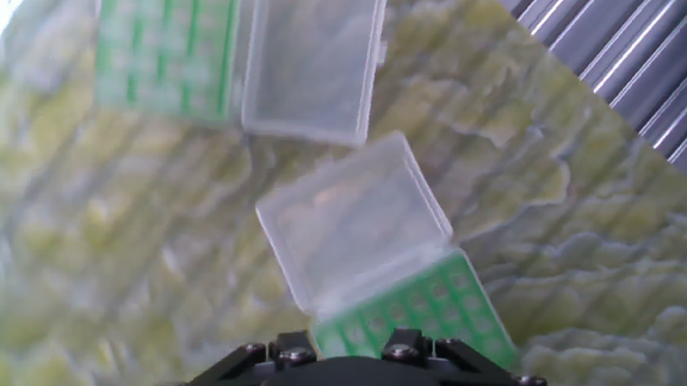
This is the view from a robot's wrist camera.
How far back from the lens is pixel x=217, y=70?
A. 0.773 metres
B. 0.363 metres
B. 0.363 metres

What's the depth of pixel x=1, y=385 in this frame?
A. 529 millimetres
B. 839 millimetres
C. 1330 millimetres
A. 529 millimetres

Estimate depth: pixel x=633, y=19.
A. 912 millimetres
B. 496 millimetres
B. 496 millimetres

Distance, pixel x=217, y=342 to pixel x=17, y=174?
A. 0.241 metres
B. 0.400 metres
A. 0.241 metres

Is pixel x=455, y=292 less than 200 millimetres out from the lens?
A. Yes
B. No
B. No

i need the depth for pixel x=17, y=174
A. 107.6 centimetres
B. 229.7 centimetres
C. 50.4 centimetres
C. 50.4 centimetres

